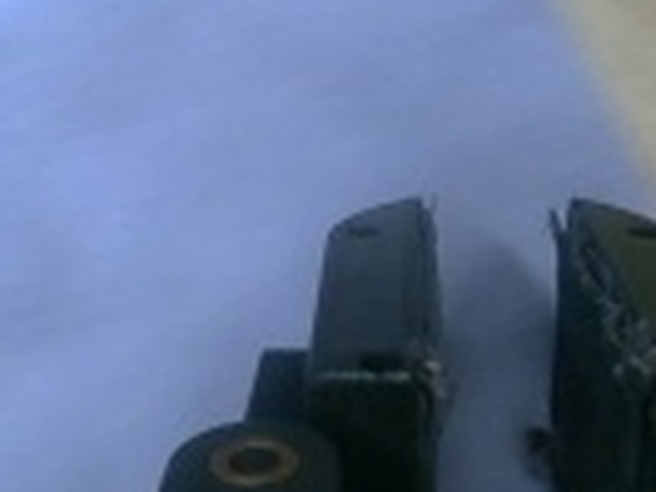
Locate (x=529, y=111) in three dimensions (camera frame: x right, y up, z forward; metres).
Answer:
(0.023, 0.015, 0.120)

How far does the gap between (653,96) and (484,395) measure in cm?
4.4

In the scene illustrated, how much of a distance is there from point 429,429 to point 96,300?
0.043 metres

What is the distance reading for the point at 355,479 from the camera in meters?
0.076

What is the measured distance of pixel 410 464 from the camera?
0.245 feet

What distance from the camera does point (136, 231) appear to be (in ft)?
0.368

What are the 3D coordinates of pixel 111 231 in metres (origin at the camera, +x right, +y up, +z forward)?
(-0.023, 0.002, 0.118)

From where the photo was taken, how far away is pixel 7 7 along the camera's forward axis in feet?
0.414

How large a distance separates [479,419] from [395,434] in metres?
0.024

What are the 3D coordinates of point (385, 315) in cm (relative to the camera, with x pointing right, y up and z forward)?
(0.4, -0.5, 8.0)

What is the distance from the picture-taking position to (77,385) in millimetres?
102

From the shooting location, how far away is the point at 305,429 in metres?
0.075

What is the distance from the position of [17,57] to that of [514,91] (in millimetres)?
56

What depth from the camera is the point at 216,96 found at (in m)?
0.122

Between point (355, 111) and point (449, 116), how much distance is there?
0.40 inches

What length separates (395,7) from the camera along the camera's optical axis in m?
0.123

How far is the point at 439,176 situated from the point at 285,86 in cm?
2.9

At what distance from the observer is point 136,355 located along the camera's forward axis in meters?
0.098
